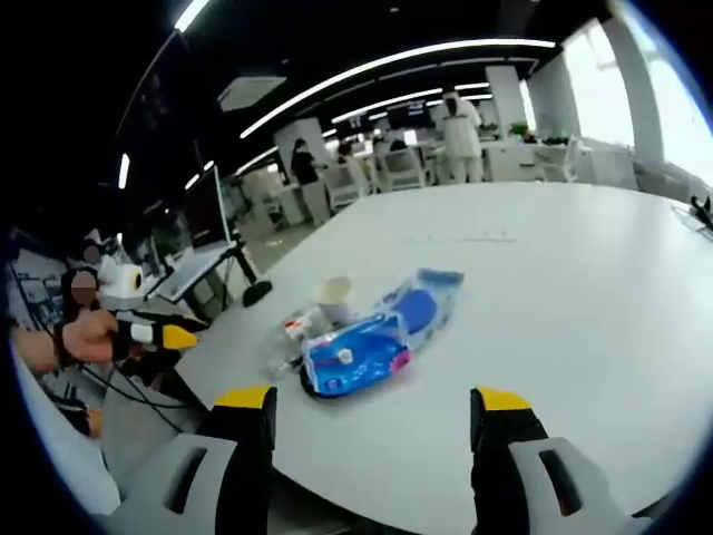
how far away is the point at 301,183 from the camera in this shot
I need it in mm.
Approximately 3187 mm.
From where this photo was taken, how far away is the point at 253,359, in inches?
Estimated at 15.5 in.
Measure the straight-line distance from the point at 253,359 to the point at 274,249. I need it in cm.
Just about 307.8 cm.
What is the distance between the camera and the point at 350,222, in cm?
Close to 91.4 cm.
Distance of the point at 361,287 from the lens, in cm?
That's 49.9 cm.
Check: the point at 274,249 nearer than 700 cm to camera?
yes
